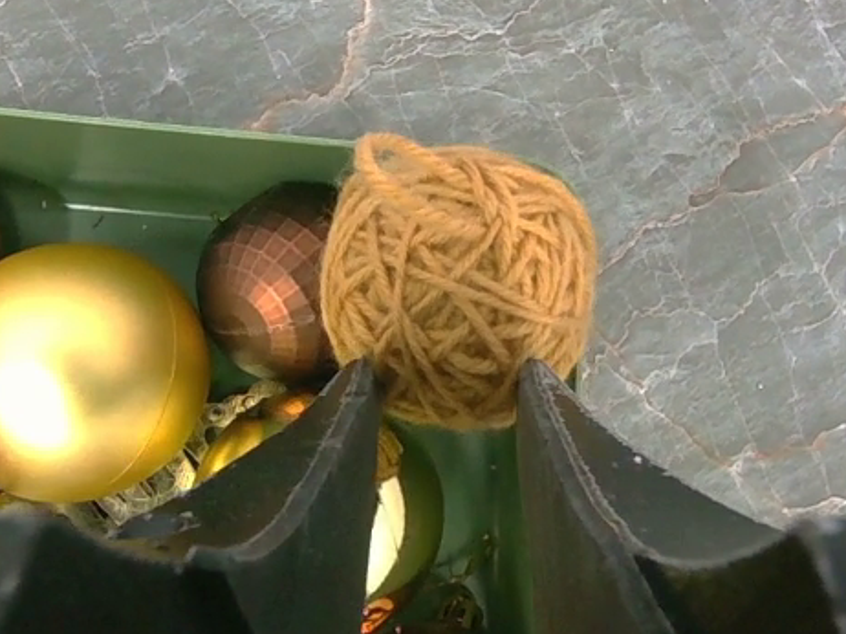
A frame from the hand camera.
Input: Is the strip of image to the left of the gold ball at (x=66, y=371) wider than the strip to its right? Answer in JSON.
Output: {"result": "no"}
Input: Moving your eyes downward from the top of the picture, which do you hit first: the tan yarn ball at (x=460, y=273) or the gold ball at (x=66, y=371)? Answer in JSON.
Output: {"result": "the tan yarn ball"}
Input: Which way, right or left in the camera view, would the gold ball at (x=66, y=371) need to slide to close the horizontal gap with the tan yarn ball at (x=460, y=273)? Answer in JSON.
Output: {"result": "right"}
